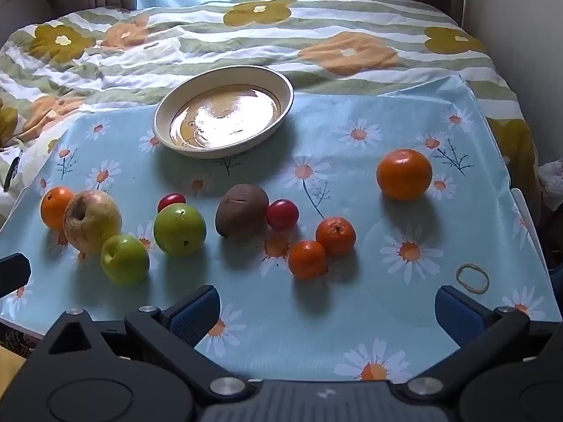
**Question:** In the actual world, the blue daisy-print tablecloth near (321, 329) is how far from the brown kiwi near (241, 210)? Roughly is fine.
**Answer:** 0.14 meters

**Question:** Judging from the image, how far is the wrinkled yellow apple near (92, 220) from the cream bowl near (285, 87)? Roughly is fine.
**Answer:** 0.31 meters

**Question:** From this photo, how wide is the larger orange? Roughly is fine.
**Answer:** 0.06 meters

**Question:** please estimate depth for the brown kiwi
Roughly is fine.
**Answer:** 0.33 meters

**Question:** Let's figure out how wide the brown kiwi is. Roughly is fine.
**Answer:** 0.05 meters

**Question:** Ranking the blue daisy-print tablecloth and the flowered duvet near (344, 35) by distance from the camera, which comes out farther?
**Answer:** the flowered duvet

